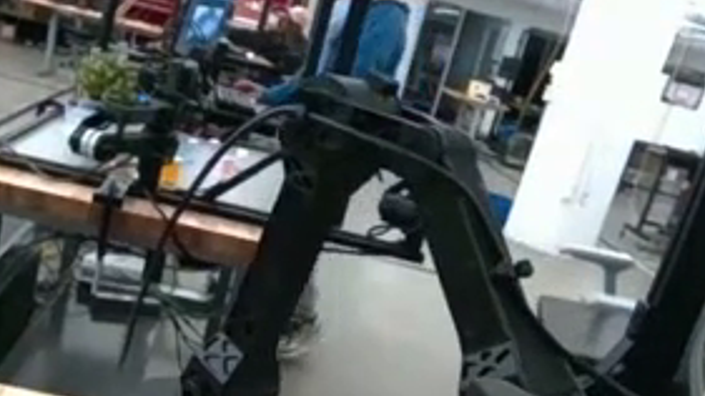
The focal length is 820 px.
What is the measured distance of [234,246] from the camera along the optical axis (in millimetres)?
1569

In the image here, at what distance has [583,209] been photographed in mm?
5234

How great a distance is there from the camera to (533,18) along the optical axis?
5.729 metres

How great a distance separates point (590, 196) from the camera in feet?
17.144

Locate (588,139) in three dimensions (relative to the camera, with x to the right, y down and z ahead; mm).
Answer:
(1417, -345, 5182)

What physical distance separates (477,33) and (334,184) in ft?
17.516

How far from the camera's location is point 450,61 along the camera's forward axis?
579.7 cm

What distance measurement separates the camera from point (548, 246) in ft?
17.161

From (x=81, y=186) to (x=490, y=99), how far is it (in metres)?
4.381

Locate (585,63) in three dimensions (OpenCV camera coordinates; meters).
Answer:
(1.386, -0.794, 5.168)

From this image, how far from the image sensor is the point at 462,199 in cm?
57.5

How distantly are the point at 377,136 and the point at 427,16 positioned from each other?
5275 millimetres

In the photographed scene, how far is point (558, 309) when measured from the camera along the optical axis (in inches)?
106.34

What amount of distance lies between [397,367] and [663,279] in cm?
288.0

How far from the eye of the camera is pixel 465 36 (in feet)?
18.955

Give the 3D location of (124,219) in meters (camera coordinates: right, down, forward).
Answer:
(-0.471, 0.044, 1.640)
